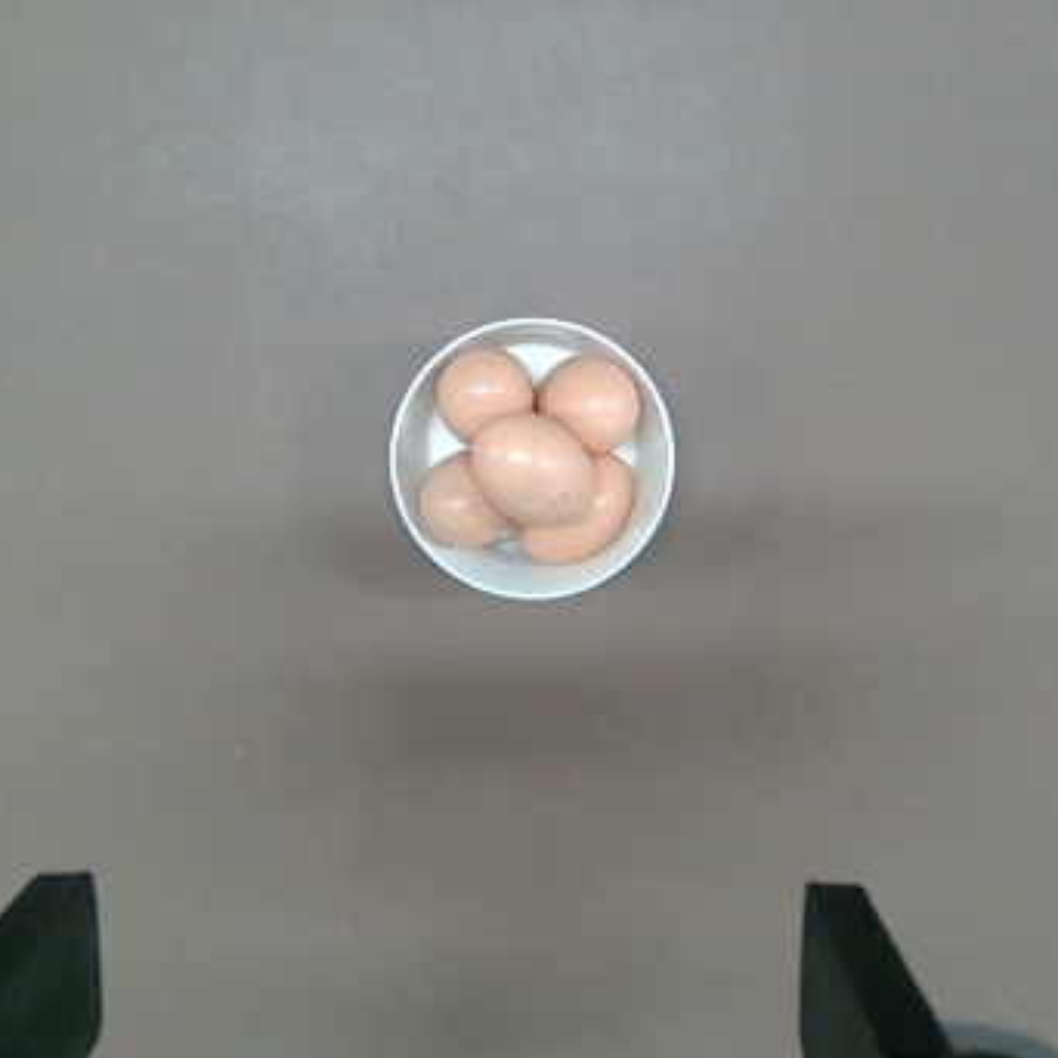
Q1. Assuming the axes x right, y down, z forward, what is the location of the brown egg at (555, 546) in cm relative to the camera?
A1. [0.7, 3.1, 50.7]

